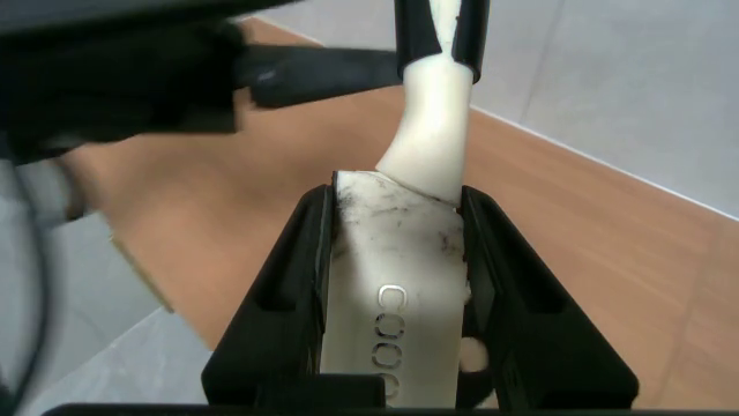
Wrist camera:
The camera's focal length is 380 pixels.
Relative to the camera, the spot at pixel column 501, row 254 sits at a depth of 94 millimeters.
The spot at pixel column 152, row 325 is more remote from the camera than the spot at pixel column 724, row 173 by 804 millimeters.
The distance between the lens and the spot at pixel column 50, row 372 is 1128 millimeters.
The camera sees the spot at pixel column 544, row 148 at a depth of 602 millimeters.
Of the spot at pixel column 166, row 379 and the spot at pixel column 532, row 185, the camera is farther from the spot at pixel column 166, row 379.
